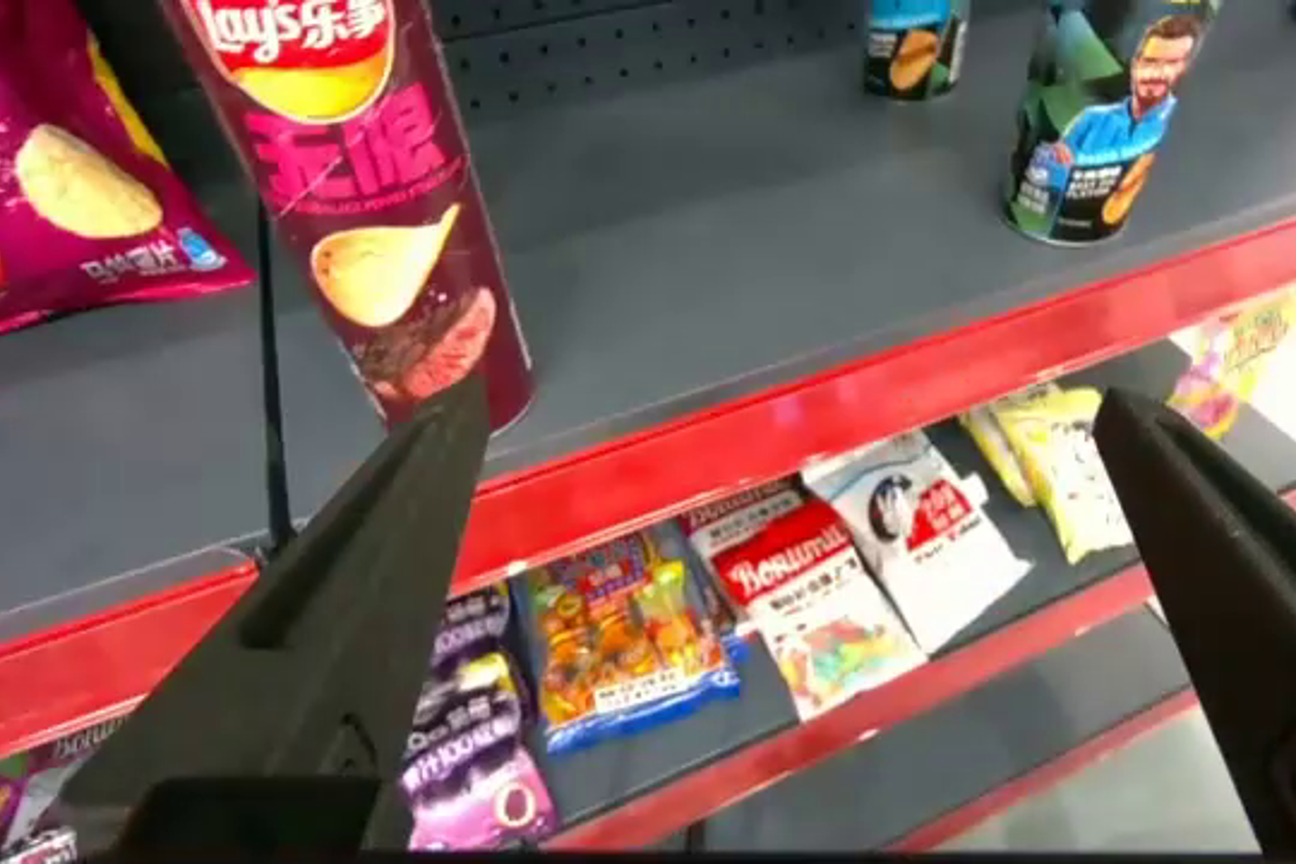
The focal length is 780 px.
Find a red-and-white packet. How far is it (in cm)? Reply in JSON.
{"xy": [795, 577], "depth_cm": 69.0}
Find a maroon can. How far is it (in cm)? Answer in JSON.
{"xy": [320, 70], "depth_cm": 20.0}
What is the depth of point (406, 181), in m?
0.23
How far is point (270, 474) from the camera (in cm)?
30.3
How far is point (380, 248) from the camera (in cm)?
23.9
